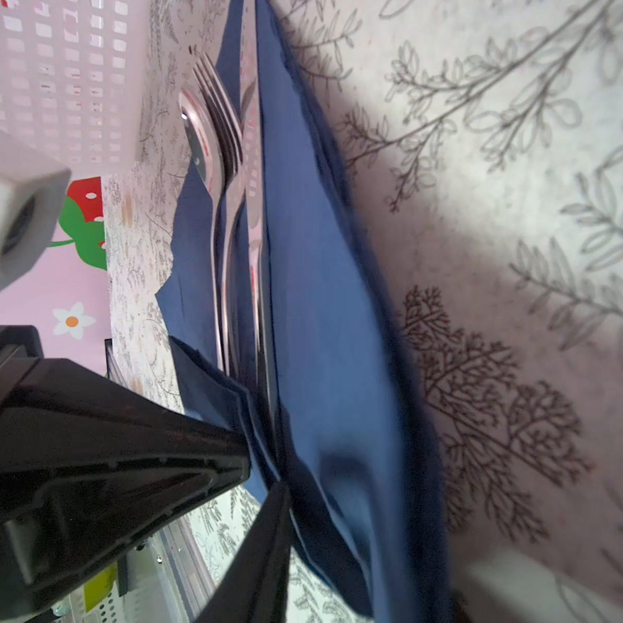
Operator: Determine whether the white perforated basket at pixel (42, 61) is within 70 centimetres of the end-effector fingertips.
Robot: Yes
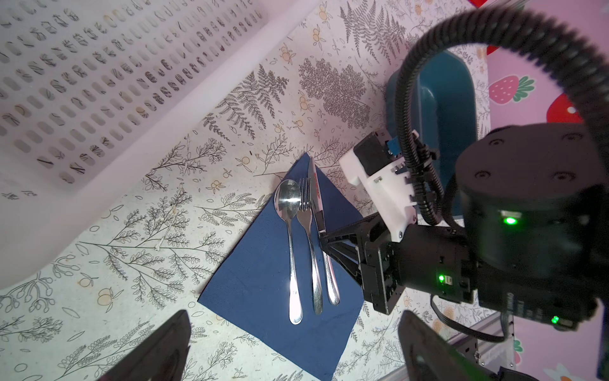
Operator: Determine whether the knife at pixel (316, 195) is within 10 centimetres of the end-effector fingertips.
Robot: No
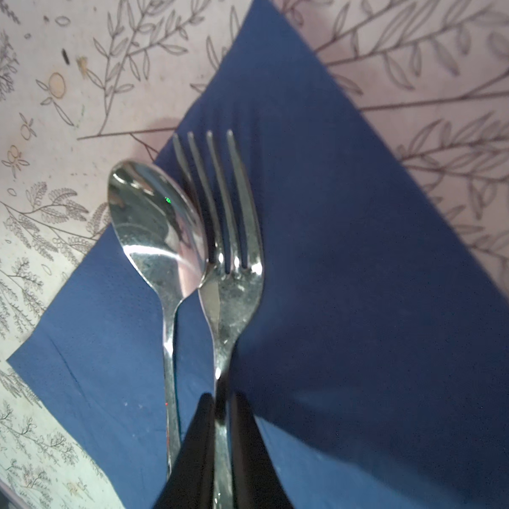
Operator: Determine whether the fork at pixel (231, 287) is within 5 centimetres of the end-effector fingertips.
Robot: Yes
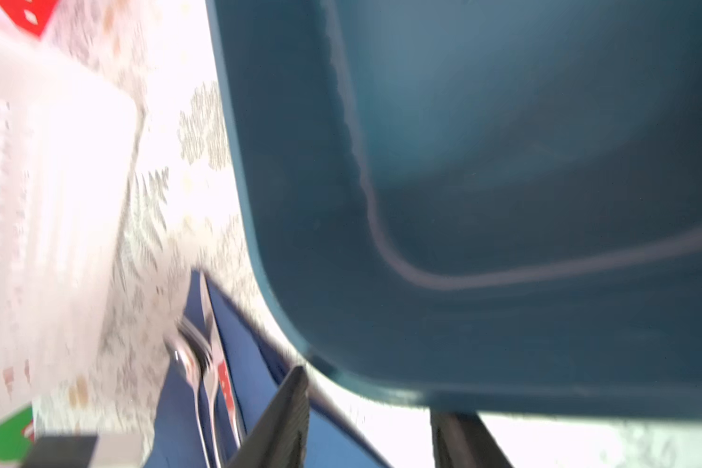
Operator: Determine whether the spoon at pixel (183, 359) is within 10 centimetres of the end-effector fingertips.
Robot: No
